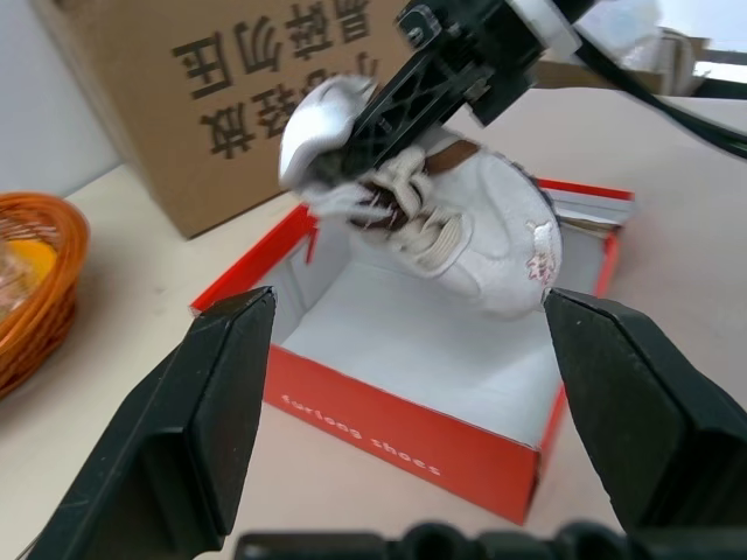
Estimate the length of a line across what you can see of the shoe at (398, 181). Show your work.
Actual size ~ 13.6 cm
Opposite edges: (290, 121), (558, 271)
Apparent size = sqrt((558 - 290)**2 + (271 - 121)**2) = 307 px
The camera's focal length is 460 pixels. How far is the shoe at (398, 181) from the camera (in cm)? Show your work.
Distance = focal length * actual size / apparent size = 460 * 13.6 / 307 = 20.4 cm
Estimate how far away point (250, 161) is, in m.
0.452
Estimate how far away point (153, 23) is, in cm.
36.1
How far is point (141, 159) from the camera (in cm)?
39.8
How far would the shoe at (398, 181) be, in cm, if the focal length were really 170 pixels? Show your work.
Distance = focal length * actual size / apparent size = 170 * 13.6 / 307 = 7.5 cm
